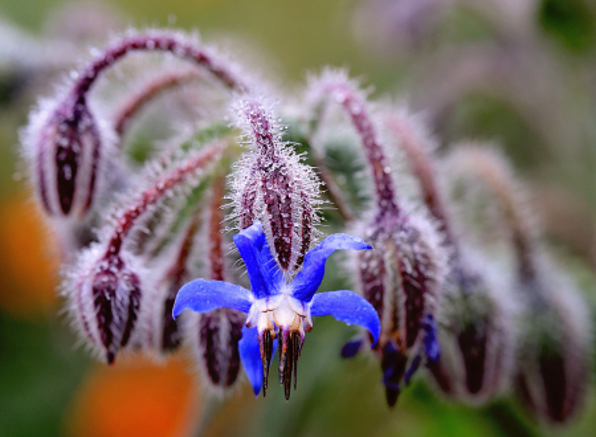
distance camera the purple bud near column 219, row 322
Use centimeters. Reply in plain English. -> In camera coordinates, the purple bud near column 219, row 322 has a depth of 11.1 cm.
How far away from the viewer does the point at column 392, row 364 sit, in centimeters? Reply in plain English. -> By my estimate, the point at column 392, row 364 is 11.0 cm from the camera.
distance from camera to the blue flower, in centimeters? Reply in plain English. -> The camera's distance to the blue flower comes out to 9.5 cm.
